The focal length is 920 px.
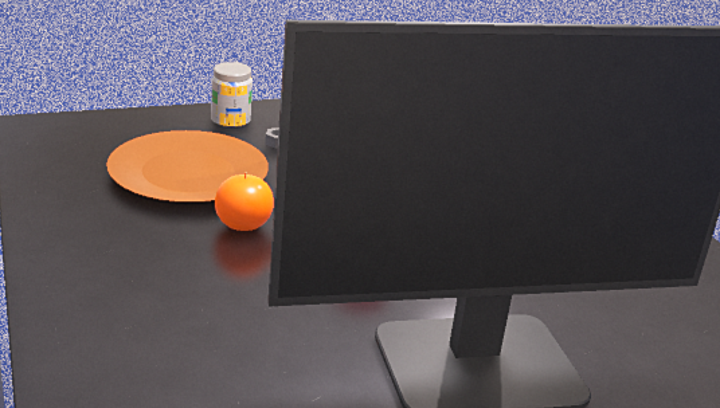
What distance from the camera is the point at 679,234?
3.467ft

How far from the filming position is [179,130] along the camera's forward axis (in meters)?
1.549

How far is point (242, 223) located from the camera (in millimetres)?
1275

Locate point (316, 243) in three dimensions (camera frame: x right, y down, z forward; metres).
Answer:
(-0.045, 0.041, 0.951)

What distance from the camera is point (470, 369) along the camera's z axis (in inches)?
42.05

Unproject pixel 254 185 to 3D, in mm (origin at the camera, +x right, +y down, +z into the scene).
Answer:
(-148, -25, 1277)

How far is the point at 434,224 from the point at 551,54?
0.696 ft

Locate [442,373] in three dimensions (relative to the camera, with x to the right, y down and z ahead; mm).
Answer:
(93, 193, 1056)

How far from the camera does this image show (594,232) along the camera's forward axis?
1.028m

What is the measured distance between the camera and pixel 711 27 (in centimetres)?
93.6

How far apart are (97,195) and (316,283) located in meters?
0.527

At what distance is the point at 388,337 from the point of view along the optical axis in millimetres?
1106

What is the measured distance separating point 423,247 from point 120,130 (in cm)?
77.5

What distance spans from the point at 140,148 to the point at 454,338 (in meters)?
0.666

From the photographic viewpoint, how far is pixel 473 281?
3.353 feet

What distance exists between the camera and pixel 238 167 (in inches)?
57.97

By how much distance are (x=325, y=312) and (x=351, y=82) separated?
0.381 metres
